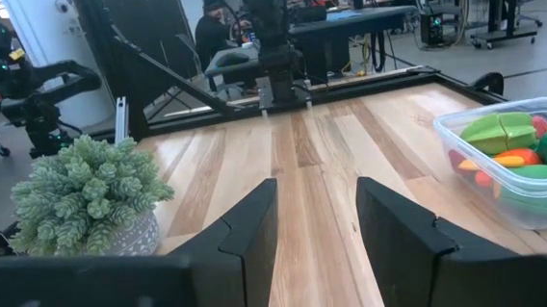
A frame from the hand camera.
Are my finger tips less than 300 millimeters off from the potted plant? -> yes
